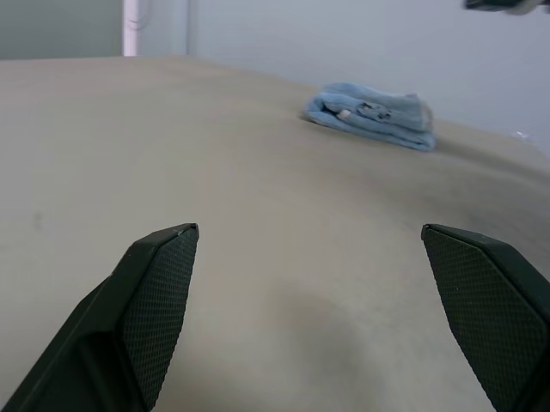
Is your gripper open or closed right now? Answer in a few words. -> Open, fingers apart.
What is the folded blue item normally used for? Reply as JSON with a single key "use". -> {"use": "drying or wiping things"}
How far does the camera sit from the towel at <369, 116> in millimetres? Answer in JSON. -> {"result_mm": 468}
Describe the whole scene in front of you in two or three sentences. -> I see a broad, mostly bare beige surface with a folded light blue cloth lying toward the back right. Behind it is a pale bluish-white wall or panel, with a greyer area at the upper left. My two dark gripper fingers with textured pads show at the lower left and right, and part of a dark object pokes in at the top right corner.
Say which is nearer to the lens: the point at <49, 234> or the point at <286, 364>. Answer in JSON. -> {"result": "point at <286, 364>"}
